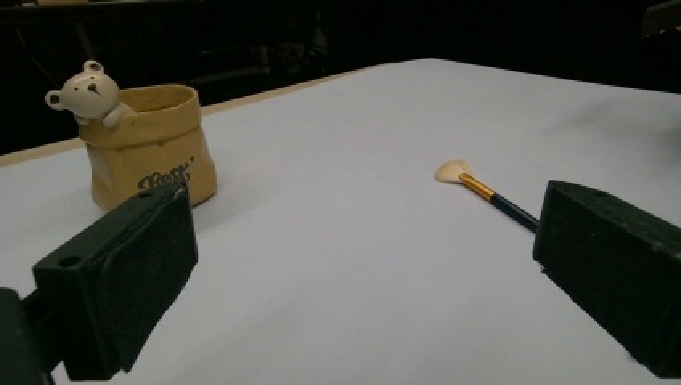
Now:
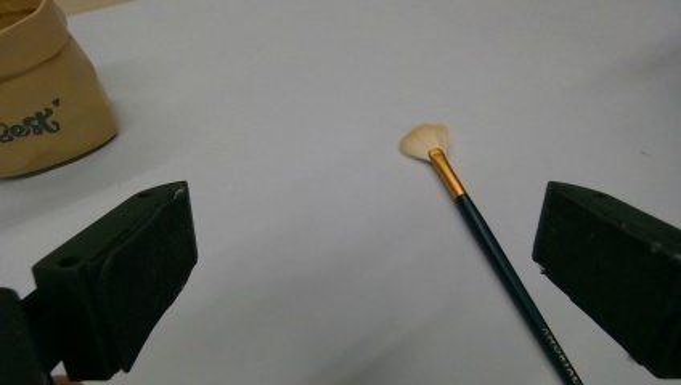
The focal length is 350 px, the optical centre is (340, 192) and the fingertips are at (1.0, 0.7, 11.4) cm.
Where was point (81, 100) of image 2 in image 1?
[203, 160]
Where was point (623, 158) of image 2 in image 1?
[590, 169]
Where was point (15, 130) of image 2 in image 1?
[163, 178]
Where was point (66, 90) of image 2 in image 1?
[198, 151]
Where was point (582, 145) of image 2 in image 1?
[558, 164]
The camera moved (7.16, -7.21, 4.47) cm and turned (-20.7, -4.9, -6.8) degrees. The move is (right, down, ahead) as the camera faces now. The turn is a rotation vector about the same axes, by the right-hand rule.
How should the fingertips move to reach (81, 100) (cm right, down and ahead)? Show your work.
In image 1: (203, 160)
Lens distortion: small
With the camera's turn undone = (203, 160) rotated by (20.7, 4.9, 6.8) degrees = (236, 9)
Disparity in x = 236 - 81 = 155 px
Pixels from centre = 236 - 340 = -104 px
Depth = (focal length * move right - pixels from centre * move ahead) / disparity = (350 * 7.16 - (-104) * 4.47) / 155 = (2506 - (-464.88)) / 155 = 2970.88 / 155 = 19.2 cm
Right of the camera ≈ -14.4 cm
Down from the camera ≈ -5.1 cm
From the fingertips = (right, down, depth) - fingertips = (-14.4, -5.1, 19.2) - (1.0, 0.7, 11.4) = (-15.4, -5.8, 7.8) cm
Between the fingers? no
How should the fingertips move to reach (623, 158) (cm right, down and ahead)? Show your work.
In image 1: (590, 169)
Lens distortion: small
With the camera's turn undone = (590, 169) rotated by (20.7, 4.9, 6.8) degrees = (671, 65)
Disparity in y = 65 - 158 = -93 px
Pixels from centre = 65 - 192 = -127 px
Depth = (focal length * move down - pixels from centre * move ahead) / disparity = (350 * (-7.21) - (-127) * 4.47) / (-93) = (-2523.5 - (-567.69)) / (-93) = -1955.81 / (-93) = 21.0 cm
Right of the camera ≈ 17.2 cm
Down from the camera ≈ -2.1 cm
From the fingertips = (right, down, depth) - fingertips = (17.2, -2.1, 21.0) - (1.0, 0.7, 11.4) = (16.2, -2.8, 9.6) cm
Between the fingers? no
